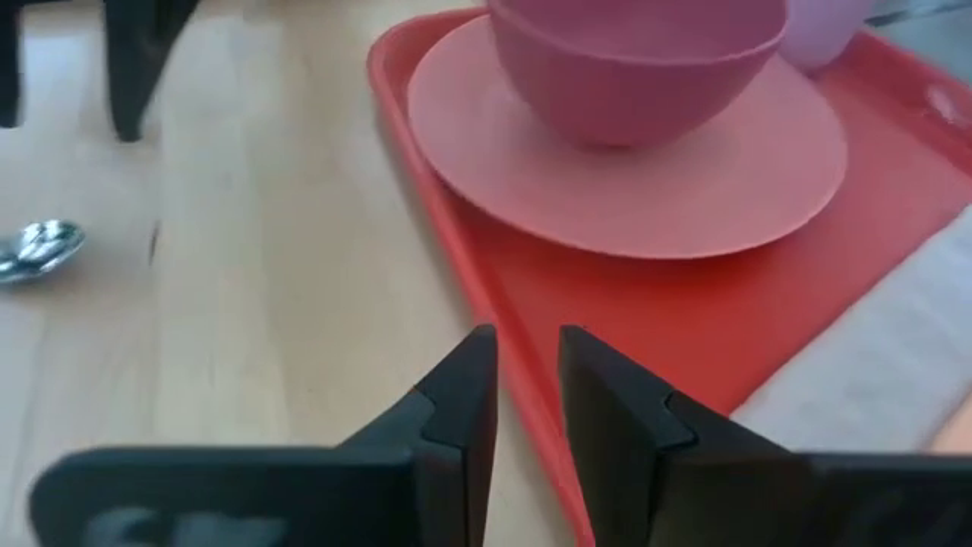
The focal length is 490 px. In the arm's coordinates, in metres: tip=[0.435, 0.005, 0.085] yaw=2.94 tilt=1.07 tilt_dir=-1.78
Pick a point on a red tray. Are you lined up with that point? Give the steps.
Red tray: pixel (714, 318)
Going straight down, the gripper lands at: (513, 482)
Gap right in the picture ≈ 0.094 m
Gap up in the picture ≈ 0.072 m
Picture right, in the arm's axes = (cos(yaw), sin(yaw)) = (cos(2.94), sin(2.94)) = (-0.980, 0.200)
Picture up, in the arm's axes = (-sin(yaw), cos(yaw)) = (-0.200, -0.980)
Move = gap right × picture right + gap up × picture up = 0.094 × (-0.980, 0.200) + 0.072 × (-0.200, -0.980) = (-0.107, -0.052) m
New position = tip + move = (0.435, 0.005) + (-0.107, -0.052) = (0.328, -0.047) m
Length of the move = √((-0.107)² + (-0.052)²) = 0.119 m
Lined up (within 0.02 m)? 0.119 ≥ 0.02, so no
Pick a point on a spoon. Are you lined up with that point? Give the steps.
Spoon: pixel (38, 249)
Going straight down, the gripper lands at: (513, 482)
Gap right in the picture ≈ -0.209 m
Gap up in the picture ≈ 0.091 m
Picture right, in the arm's axes = (cos(yaw), sin(yaw)) = (cos(2.94), sin(2.94)) = (-0.980, 0.200)
Picture up, in the arm's axes = (-sin(yaw), cos(yaw)) = (-0.200, -0.980)
Move = gap right × picture right + gap up × picture up = -0.209 × (-0.980, 0.200) + 0.091 × (-0.200, -0.980) = (0.187, -0.131) m
New position = tip + move = (0.435, 0.005) + (0.187, -0.131) = (0.622, -0.126) m
Length of the move = √(0.187² + (-0.131)²) = 0.228 m
Lined up (within 0.02 m)? 0.228 ≥ 0.02, so no
